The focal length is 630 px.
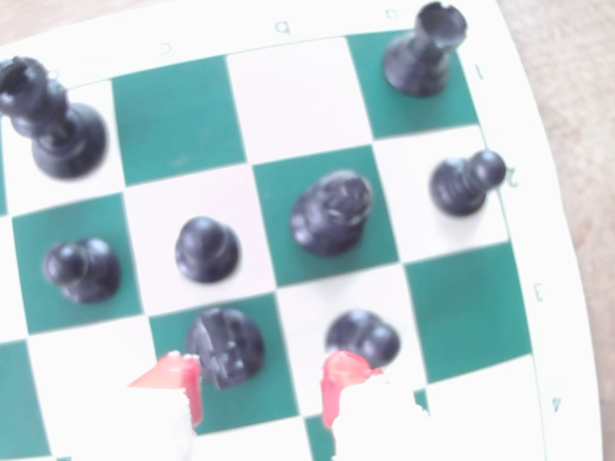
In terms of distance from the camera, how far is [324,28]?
193mm

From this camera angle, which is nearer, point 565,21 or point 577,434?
point 577,434

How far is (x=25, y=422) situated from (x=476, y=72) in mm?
182

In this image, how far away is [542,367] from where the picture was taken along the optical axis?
18.0 cm

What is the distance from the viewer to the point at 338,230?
0.523 feet

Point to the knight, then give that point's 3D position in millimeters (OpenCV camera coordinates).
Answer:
(225,345), at (-18, 26, 139)

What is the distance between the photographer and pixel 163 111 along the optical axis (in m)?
0.182

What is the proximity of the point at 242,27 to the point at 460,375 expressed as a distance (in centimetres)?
12.9

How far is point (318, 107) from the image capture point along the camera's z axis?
0.615 ft

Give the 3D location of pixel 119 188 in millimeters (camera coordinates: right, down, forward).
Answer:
(-55, -13, 177)

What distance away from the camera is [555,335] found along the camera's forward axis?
18.2 cm

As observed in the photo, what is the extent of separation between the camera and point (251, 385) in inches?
6.73

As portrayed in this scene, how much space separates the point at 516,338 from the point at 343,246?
6.3cm

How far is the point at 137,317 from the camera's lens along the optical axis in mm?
171

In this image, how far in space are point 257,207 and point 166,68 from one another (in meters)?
0.053

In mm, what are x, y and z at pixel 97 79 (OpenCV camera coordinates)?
(-66, -49, 182)

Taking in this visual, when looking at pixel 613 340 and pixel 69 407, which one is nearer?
pixel 69 407

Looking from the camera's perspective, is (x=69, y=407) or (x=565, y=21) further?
(x=565, y=21)
